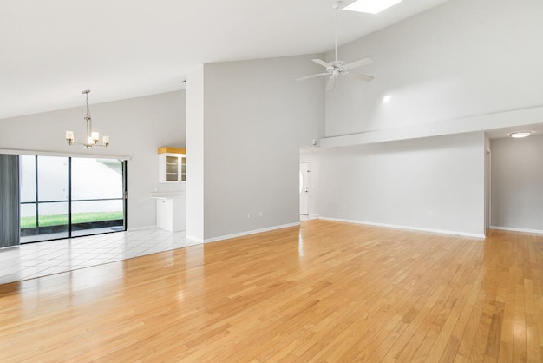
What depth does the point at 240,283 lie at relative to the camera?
3.34m

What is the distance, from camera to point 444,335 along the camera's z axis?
7.20 ft

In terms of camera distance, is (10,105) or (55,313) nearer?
(55,313)

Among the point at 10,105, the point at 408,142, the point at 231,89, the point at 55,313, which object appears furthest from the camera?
the point at 408,142

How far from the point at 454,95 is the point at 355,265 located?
15.0 ft

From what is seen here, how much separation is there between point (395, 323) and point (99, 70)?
4.94 metres

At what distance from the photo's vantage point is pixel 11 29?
227cm

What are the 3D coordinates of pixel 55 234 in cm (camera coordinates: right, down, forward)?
(-498, 121, 611)

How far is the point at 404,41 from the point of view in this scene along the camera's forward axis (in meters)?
6.68

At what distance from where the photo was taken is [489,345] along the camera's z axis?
2063 mm

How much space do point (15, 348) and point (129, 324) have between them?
0.78m

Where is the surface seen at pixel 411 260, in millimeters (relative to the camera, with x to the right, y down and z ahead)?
(2217, 1257, 4235)

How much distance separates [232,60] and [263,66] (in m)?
0.98

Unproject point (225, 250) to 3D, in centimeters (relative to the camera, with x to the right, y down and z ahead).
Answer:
(-83, 126, 486)

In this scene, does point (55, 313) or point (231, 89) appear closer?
point (55, 313)

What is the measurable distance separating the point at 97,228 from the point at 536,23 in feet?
33.9

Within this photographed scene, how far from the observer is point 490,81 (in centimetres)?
544

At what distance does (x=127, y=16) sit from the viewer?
276 cm

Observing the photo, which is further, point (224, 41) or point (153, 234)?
point (153, 234)

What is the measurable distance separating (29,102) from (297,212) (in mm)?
6029

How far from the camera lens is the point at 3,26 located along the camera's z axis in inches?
86.8

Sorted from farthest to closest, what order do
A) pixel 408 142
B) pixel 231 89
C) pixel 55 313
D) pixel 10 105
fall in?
pixel 408 142, pixel 231 89, pixel 10 105, pixel 55 313

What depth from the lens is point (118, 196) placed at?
22.8ft
